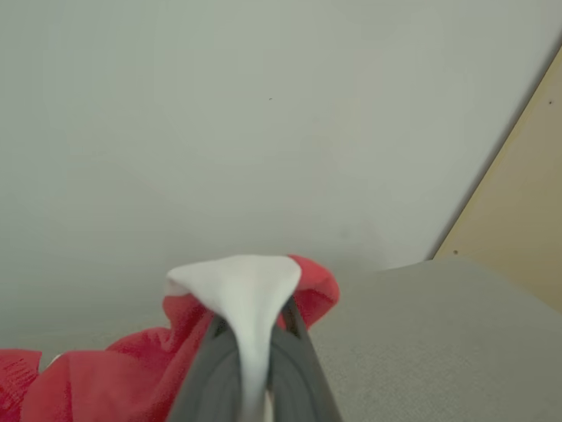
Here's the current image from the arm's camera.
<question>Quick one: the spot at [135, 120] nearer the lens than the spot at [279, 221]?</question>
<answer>yes</answer>
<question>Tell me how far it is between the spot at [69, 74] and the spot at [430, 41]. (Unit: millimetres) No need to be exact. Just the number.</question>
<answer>472</answer>
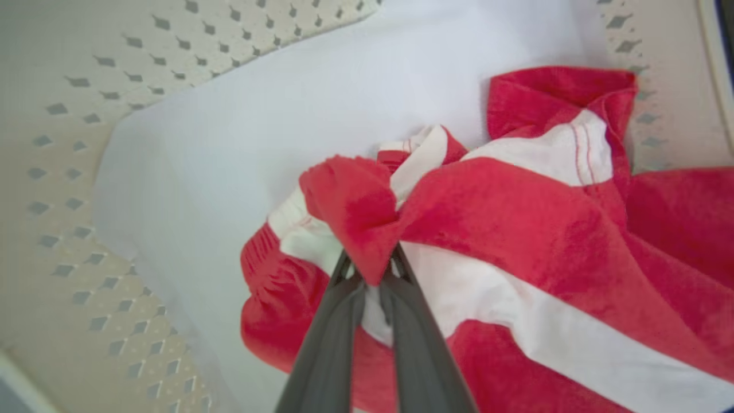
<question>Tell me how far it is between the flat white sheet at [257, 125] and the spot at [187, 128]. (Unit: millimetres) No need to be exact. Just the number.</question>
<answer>37</answer>
